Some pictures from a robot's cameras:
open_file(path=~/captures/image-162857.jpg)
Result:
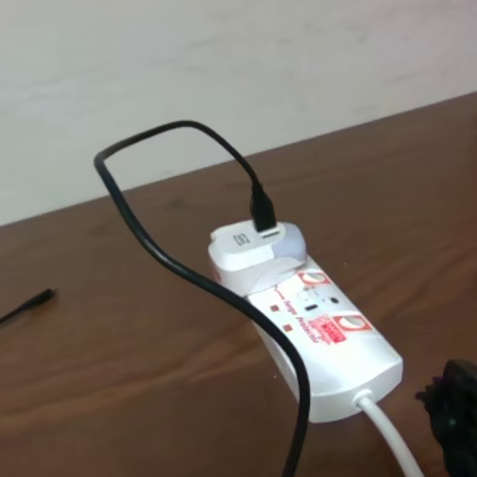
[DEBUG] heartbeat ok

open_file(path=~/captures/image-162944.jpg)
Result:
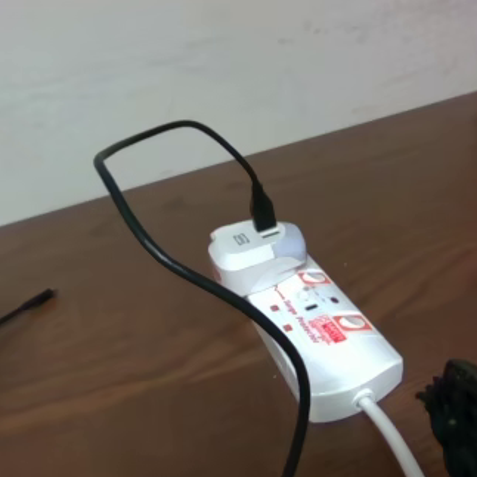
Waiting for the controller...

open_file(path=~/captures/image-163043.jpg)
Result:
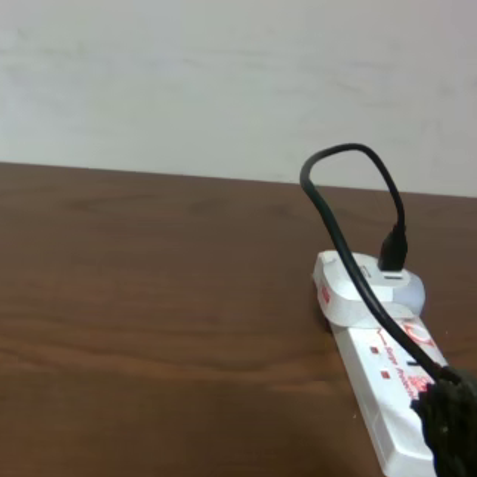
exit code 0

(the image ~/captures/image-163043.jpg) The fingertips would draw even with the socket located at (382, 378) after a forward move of 169 mm.
